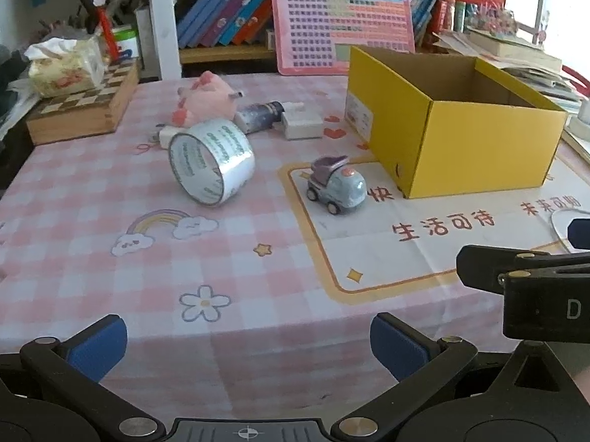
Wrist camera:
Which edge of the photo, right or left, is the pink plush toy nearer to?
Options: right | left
left
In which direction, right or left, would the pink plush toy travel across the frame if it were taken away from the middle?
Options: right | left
left
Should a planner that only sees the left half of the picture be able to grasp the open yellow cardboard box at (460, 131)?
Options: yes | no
no
